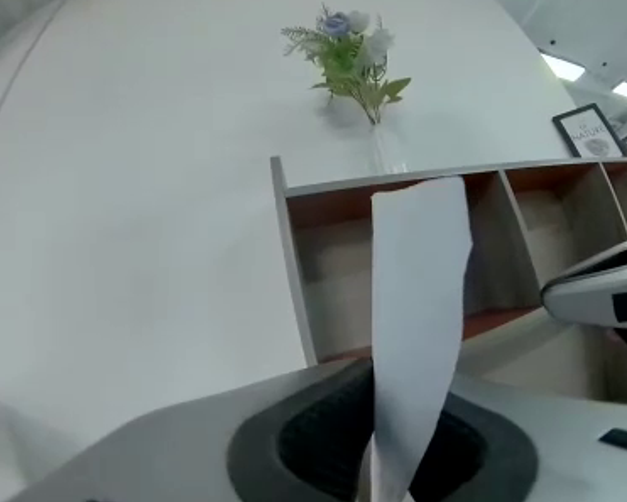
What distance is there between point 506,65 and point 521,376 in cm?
91.1

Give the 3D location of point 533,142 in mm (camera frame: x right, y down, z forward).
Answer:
(571, -291, 488)

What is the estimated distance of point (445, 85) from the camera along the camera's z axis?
52.4 centimetres

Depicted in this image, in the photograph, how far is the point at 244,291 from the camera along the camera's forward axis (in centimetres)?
42.3

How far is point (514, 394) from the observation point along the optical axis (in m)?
0.061

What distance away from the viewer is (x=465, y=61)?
1.812 ft

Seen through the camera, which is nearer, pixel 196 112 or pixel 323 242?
pixel 323 242

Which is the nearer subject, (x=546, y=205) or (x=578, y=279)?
(x=578, y=279)

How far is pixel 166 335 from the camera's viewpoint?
411mm

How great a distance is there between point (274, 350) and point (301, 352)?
0.141ft

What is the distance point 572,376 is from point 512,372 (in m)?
0.177

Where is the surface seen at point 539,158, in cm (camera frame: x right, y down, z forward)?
(57.8, -24.4, 47.7)

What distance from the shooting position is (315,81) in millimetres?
521

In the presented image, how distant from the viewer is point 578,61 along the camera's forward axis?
5.223 feet

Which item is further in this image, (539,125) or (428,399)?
(539,125)

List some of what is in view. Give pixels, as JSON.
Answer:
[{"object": "paper", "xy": [418, 279]}]

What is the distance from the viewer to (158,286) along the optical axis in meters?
0.428

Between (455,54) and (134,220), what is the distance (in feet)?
2.993
